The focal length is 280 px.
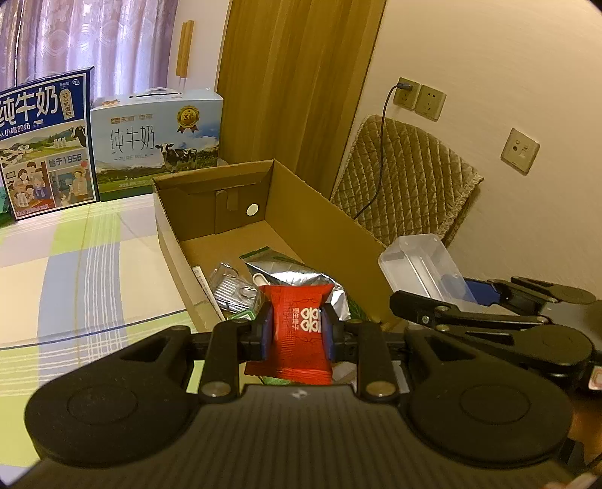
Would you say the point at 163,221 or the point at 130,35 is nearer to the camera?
the point at 163,221

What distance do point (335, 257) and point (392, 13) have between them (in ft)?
2.729

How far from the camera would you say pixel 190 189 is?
1.303 ft

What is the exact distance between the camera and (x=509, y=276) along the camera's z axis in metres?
0.593

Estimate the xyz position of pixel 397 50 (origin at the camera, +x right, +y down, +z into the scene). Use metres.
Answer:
(0.306, -0.596, 0.693)

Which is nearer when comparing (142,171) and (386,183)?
(142,171)

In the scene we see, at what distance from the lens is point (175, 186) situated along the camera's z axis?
381 millimetres

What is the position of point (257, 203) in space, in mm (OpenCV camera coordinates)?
(-76, -67, 505)

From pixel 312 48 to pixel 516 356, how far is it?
2.712 feet

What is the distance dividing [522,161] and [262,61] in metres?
0.700

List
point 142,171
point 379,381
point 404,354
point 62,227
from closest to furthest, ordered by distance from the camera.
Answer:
point 379,381
point 404,354
point 62,227
point 142,171

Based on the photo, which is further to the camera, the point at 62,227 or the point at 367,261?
the point at 62,227

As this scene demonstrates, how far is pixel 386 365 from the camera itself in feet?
0.231

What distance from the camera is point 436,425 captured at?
0.044m

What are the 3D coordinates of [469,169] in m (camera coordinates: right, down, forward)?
(0.419, -0.174, 0.584)

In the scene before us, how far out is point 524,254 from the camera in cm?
54.6

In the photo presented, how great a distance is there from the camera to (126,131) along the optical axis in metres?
0.430

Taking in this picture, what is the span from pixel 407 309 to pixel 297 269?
198mm

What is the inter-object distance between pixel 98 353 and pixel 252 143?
0.663m

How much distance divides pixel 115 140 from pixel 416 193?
2.393 ft

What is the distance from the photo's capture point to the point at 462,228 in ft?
2.253

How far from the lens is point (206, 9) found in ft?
1.953

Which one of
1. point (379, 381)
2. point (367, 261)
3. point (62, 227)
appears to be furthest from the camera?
point (62, 227)
